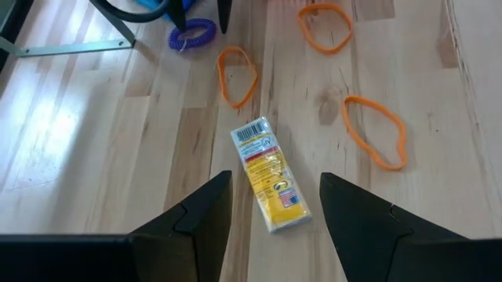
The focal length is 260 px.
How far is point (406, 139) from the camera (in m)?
0.210
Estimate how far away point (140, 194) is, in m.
0.255
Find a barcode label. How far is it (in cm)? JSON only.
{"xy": [255, 129], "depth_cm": 23.2}
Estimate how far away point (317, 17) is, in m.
0.275
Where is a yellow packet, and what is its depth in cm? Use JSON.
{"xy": [283, 204], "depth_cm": 20.4}
